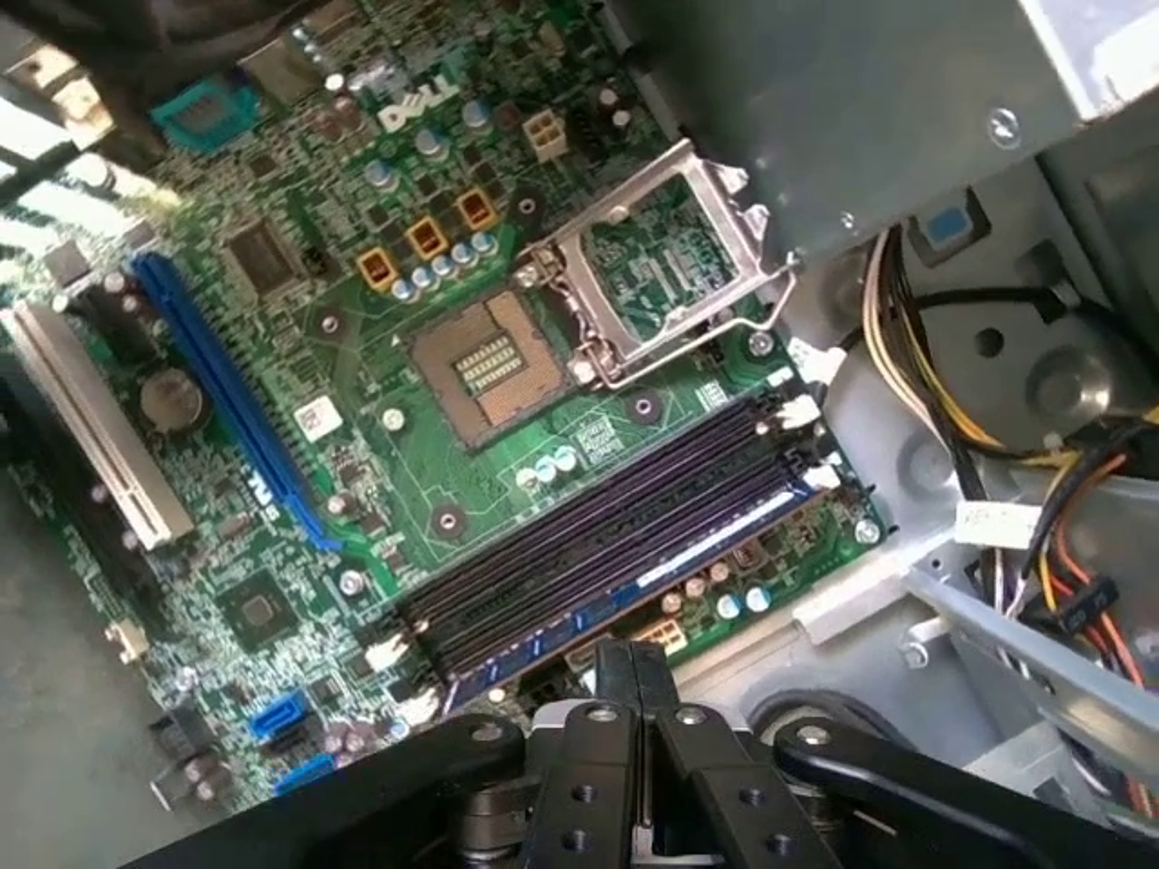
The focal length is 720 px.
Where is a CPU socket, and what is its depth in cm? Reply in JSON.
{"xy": [489, 362], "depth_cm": 23.5}
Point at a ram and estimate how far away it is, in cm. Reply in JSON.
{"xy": [616, 580], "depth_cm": 23.2}
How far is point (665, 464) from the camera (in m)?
0.232
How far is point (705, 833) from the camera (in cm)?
8.7
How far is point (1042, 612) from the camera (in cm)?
21.8
